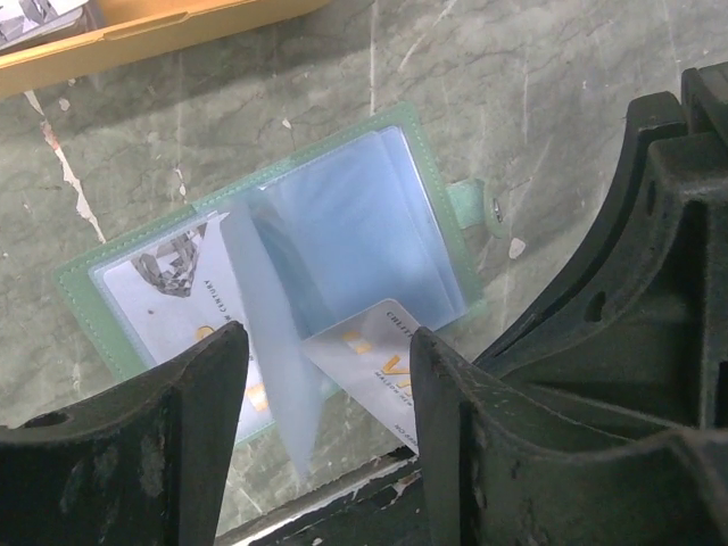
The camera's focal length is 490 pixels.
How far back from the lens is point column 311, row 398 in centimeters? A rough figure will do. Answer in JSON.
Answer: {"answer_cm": 22}
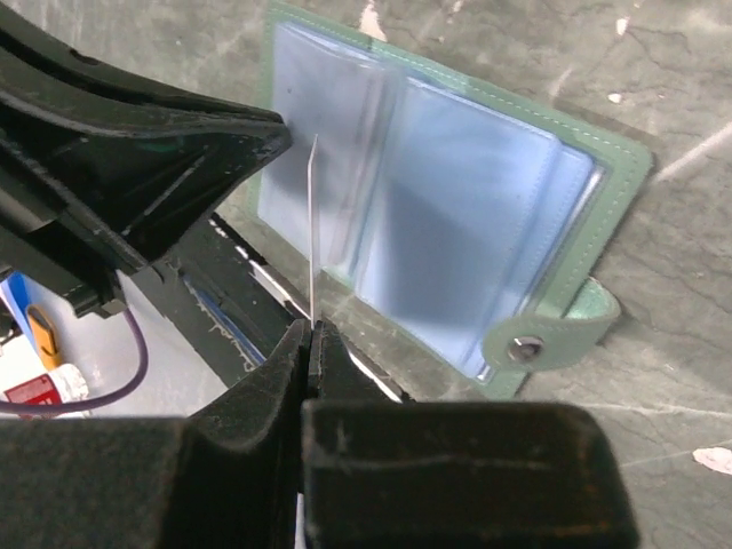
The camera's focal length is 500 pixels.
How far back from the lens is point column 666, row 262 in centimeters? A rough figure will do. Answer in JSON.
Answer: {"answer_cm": 14}
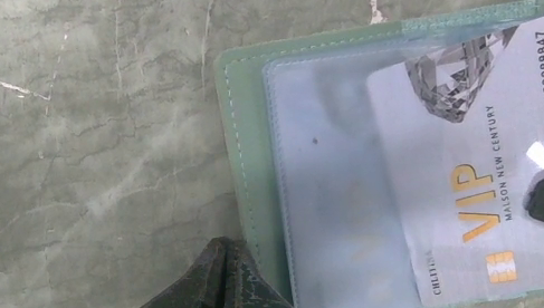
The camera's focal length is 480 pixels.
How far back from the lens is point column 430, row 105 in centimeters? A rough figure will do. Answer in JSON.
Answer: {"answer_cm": 15}
